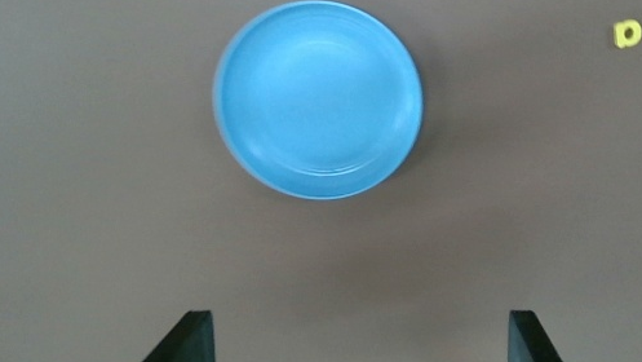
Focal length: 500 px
Prompt: Am I to the right of the blue plate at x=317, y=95, meaning I should slide left? (Y/N)
Response: Y

Prompt: The blue plate: how far above or below the gripper axis, as the wrist camera sees it?
Response: up 7.0 centimetres

